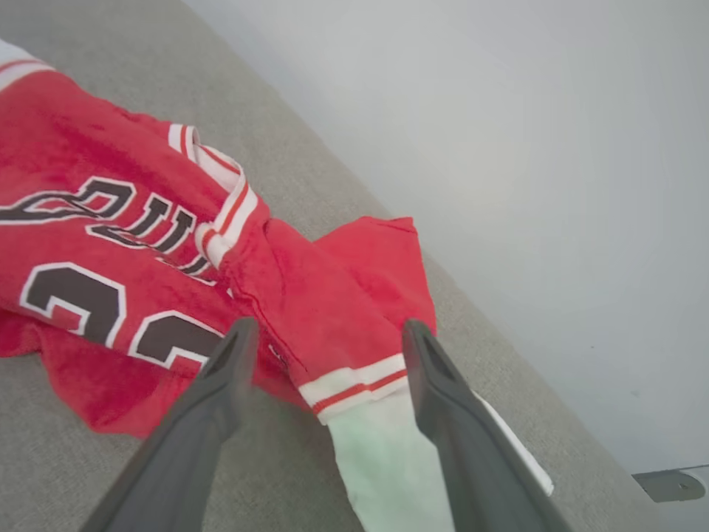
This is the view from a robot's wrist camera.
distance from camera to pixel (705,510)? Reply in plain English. The estimated depth of pixel (705,510) from the camera is 42.5cm.
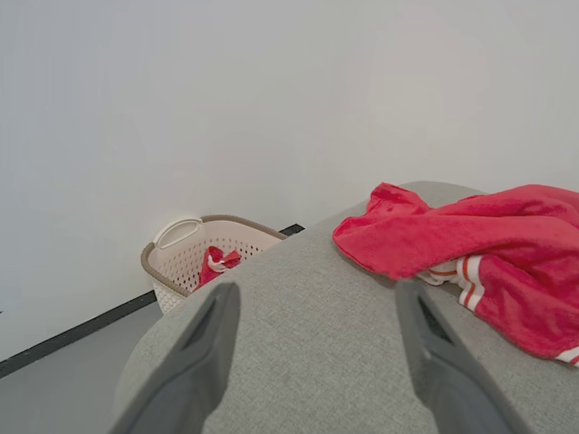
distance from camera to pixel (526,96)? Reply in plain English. The estimated depth of pixel (526,96) from the camera is 59.1cm.
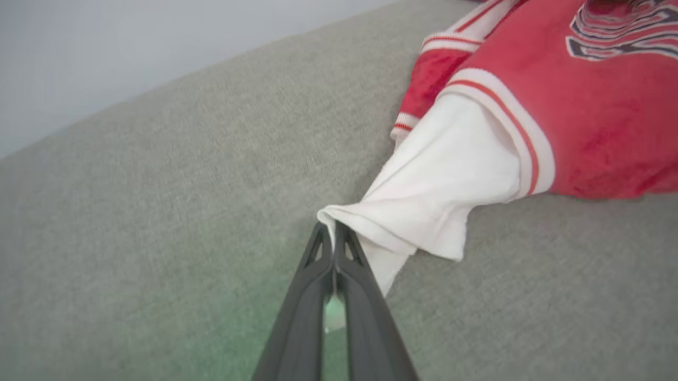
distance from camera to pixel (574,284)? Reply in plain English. The estimated depth of pixel (574,284) from the camera is 13.0cm.
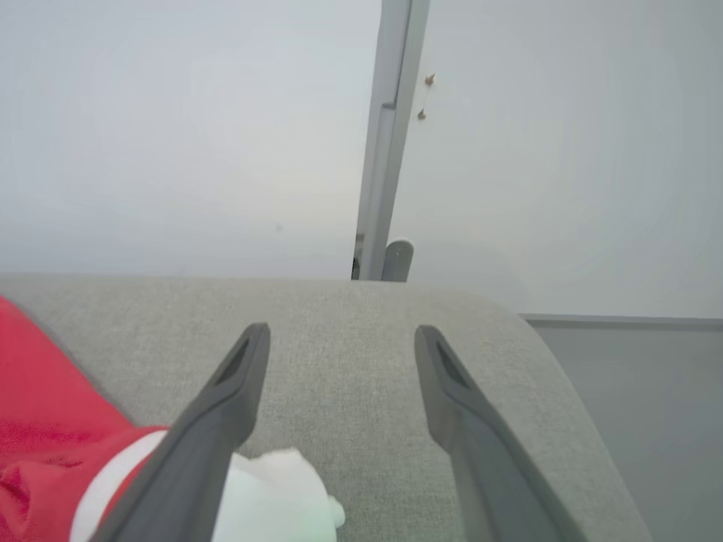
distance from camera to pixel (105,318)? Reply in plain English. The estimated depth of pixel (105,318) from the camera is 28.9cm.
